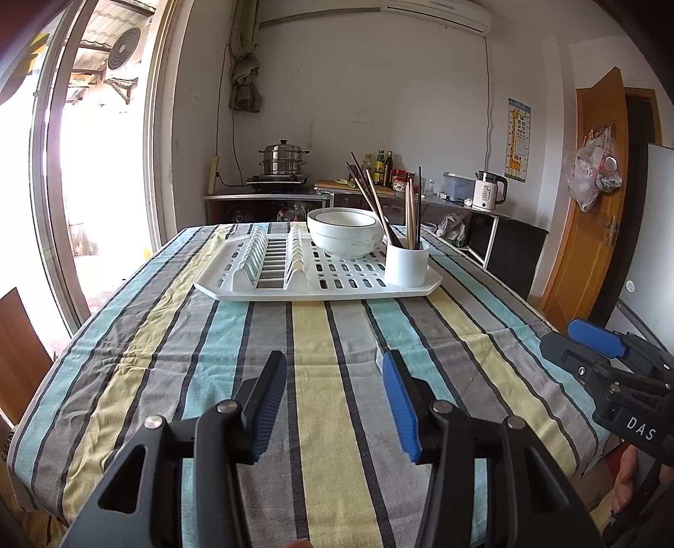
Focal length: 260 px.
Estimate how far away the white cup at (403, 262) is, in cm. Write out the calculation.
Physical span ≈ 6.4 cm
Edge pixels: (386, 261), (427, 265)
Span in pixels = √((427 − 386)² + (265 − 261)²) = 41 px
Distance = focal length × physical span / span in pixels = 260 × 6.4 / 41 = 40.6 cm
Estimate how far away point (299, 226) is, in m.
0.684
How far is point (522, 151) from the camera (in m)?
1.424
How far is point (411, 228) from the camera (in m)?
0.413
